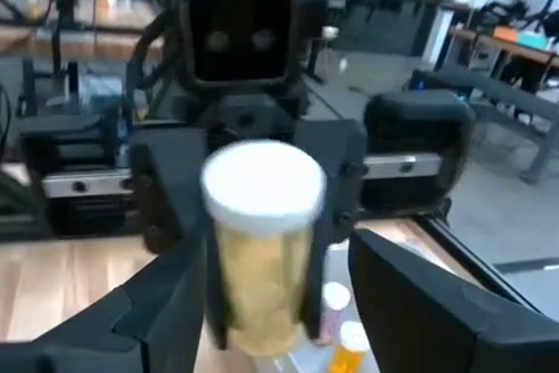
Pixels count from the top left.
Hey, is the yellow bottle at 355,346 within 14 centimeters of your fingertips right now? (Y/N)
=> N
In gripper-forward terms, how far away is the white cap at 265,180 from the tips?
=> 0.7 centimeters
How far sideways must you move the gripper to be aligned with the white cap at 265,180?
=> 0.5 centimeters to the left
